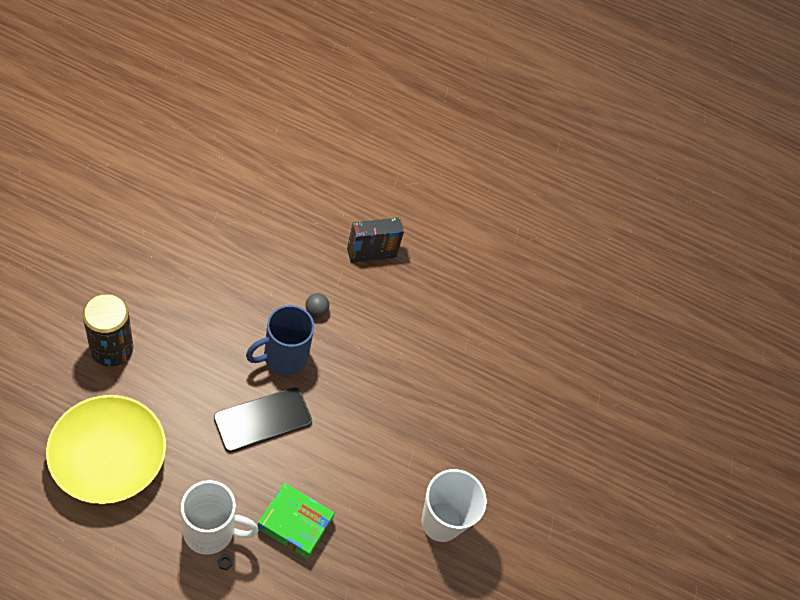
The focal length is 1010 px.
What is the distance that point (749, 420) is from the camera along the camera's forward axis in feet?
5.67

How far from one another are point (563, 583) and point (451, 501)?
208 millimetres

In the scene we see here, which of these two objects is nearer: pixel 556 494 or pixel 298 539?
pixel 298 539

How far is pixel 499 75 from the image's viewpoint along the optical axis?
2034mm

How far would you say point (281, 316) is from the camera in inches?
62.91

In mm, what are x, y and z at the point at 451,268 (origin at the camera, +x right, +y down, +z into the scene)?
(91, -55, 1784)

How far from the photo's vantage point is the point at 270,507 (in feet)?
4.88

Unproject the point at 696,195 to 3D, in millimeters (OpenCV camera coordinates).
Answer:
(574, -202, 1961)

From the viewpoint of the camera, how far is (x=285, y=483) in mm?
1509

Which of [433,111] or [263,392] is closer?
[263,392]

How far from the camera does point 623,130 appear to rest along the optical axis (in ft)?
6.61

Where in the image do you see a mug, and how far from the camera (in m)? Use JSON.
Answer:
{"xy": [210, 514], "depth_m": 1.493}

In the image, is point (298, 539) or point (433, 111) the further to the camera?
point (433, 111)

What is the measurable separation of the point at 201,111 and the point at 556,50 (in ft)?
2.45

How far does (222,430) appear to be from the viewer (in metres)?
1.56

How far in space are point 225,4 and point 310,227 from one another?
54.7cm

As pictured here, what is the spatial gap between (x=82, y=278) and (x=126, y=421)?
272 millimetres

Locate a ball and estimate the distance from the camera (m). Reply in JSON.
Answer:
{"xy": [317, 304], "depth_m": 1.660}

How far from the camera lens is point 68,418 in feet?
4.92
